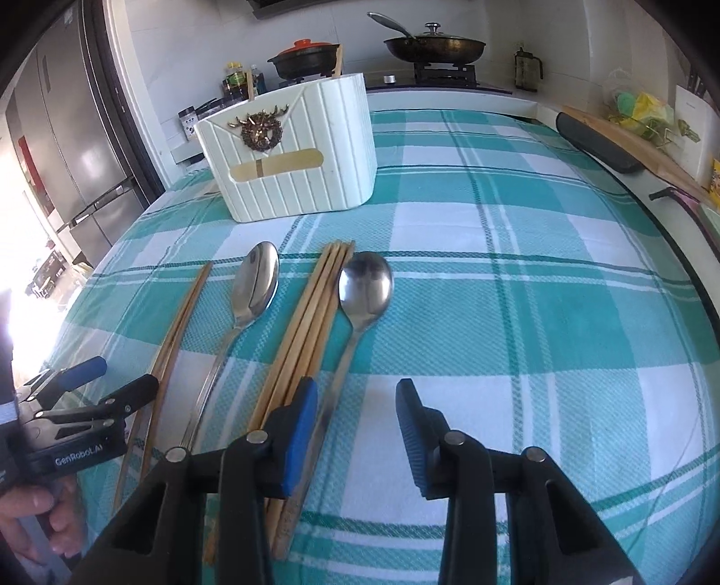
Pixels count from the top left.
Measured from the camera, the surface at [475, 388] is 12.7 cm away.
The depth of the surface at [405, 208] is 23.7 cm.
A straight line from the surface at [232, 431] to the surface at [172, 335] would be 10.6 cm long.
